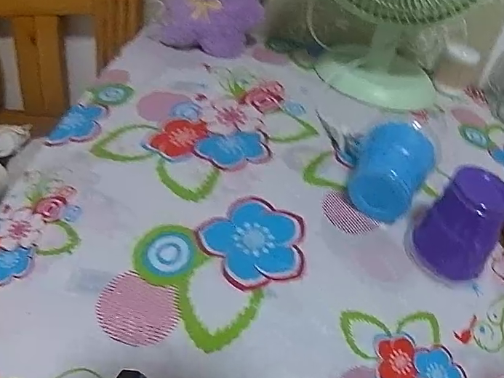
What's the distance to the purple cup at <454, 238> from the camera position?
Approximately 32.9cm.
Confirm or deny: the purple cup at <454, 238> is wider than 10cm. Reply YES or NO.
NO
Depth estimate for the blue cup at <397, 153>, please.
The depth is 36.7cm.
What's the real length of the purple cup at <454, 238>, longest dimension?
I make the purple cup at <454, 238> about 9.2cm.
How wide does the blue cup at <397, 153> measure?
Something like 6.0cm.
